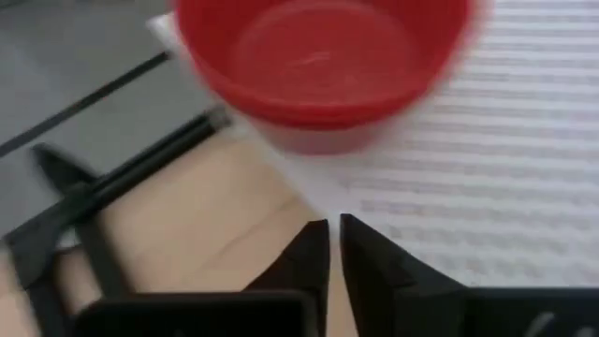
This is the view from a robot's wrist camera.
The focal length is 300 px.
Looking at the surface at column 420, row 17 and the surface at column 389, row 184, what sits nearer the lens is the surface at column 420, row 17.
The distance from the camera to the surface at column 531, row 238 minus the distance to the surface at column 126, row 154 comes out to -1221 mm.
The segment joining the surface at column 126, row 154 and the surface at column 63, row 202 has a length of 1379 mm.
